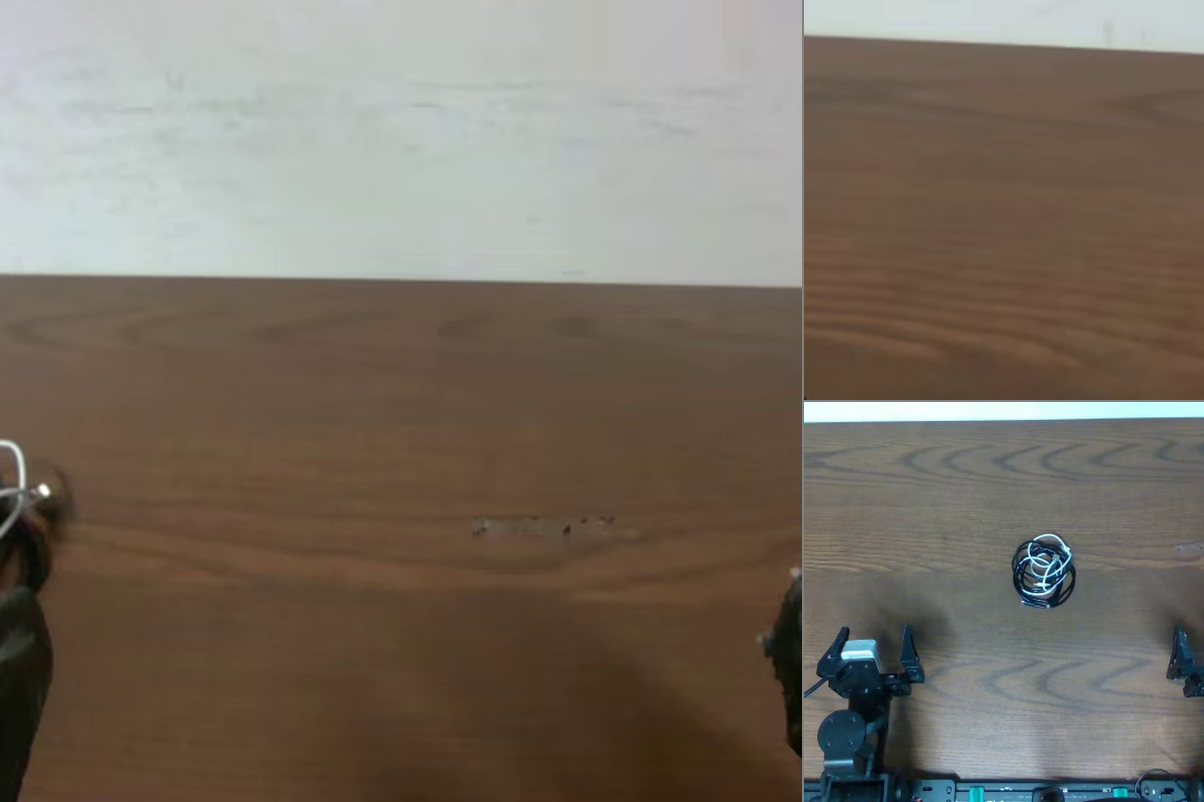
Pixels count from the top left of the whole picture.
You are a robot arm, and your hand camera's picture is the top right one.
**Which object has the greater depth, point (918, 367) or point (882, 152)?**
It's point (882, 152).

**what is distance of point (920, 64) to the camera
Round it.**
Somewhere near 0.60 m.

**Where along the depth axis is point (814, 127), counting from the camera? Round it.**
I'd say 0.52 m.

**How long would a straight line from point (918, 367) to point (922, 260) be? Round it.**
Somewhere around 0.07 m.

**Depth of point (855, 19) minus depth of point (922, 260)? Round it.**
0.26 m, approximately.

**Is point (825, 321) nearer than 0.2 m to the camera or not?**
No

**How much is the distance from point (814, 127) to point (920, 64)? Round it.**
About 0.12 m apart.

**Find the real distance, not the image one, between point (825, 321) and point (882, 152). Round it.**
approx 0.16 m

